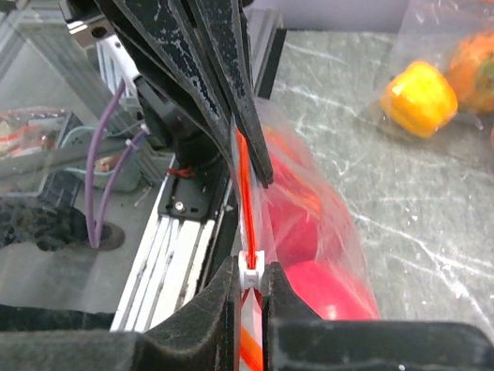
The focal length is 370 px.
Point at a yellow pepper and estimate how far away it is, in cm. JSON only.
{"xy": [419, 99], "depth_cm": 42.7}
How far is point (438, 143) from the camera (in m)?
0.473
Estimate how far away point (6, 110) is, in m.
0.714
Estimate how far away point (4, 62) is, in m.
0.688
